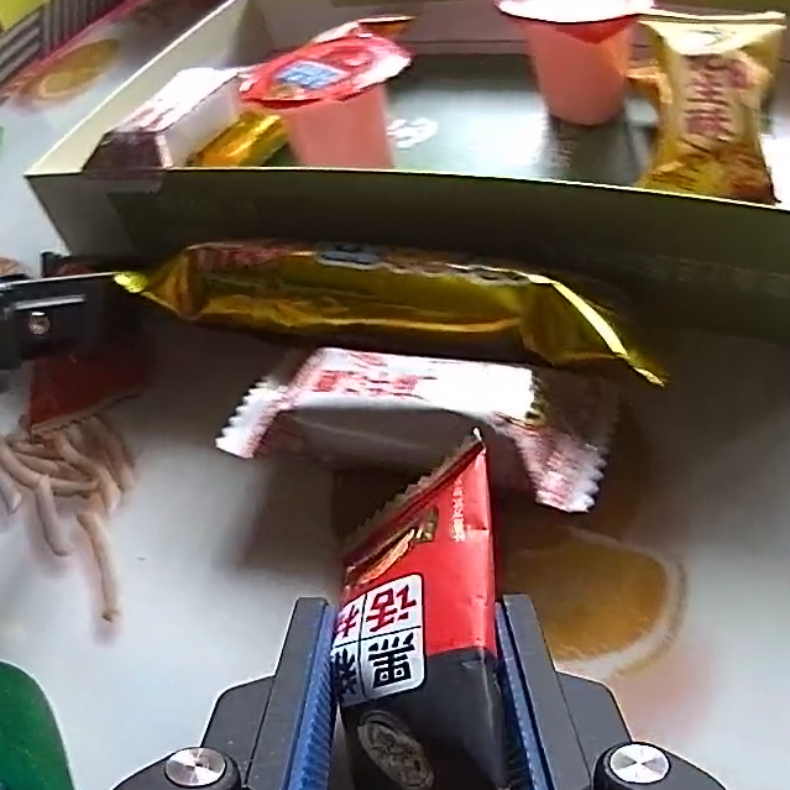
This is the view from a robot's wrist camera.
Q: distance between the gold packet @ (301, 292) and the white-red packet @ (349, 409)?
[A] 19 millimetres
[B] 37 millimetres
B

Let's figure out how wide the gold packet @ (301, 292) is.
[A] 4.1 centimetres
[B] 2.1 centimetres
B

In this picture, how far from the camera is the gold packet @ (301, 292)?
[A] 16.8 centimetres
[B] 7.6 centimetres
A

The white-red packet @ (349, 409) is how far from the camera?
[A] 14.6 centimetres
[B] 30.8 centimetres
A

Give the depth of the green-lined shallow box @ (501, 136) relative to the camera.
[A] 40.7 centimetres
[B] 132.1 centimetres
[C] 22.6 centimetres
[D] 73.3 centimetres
C

